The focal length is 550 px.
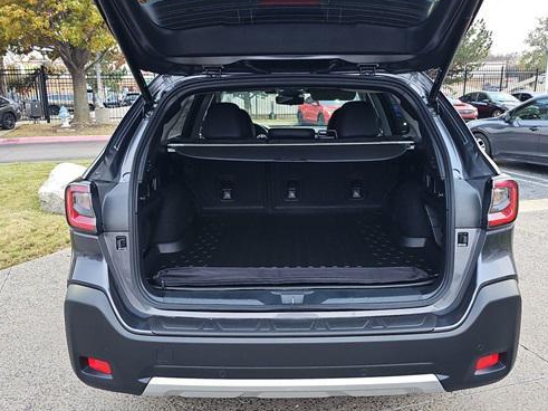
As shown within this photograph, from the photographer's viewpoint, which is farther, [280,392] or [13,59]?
[13,59]

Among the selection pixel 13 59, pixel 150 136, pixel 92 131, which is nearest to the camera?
pixel 150 136

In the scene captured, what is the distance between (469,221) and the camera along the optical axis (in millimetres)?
2094

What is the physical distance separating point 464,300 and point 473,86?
3627 centimetres

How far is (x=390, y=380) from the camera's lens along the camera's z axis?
1.96m

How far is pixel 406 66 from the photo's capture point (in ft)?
8.41

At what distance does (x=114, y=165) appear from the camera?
225cm

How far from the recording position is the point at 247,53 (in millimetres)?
2450

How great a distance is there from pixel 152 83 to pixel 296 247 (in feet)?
3.72

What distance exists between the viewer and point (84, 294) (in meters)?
2.06

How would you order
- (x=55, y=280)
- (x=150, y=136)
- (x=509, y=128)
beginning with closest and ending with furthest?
(x=150, y=136), (x=55, y=280), (x=509, y=128)

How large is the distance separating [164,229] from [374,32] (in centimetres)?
142

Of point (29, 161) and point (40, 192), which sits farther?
point (29, 161)

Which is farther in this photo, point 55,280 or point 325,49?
point 55,280

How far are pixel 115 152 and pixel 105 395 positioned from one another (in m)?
1.30

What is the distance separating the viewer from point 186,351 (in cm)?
196

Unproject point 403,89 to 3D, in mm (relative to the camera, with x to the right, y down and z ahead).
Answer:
(591, -526, 2497)

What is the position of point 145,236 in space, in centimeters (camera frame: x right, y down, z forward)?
(-57, 14, 246)

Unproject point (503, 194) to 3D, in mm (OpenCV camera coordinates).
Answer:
(898, -41, 2111)

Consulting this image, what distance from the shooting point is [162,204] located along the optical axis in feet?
9.54

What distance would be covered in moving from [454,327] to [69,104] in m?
32.4

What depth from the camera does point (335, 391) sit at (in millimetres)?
1972

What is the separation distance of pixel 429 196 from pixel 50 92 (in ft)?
91.0
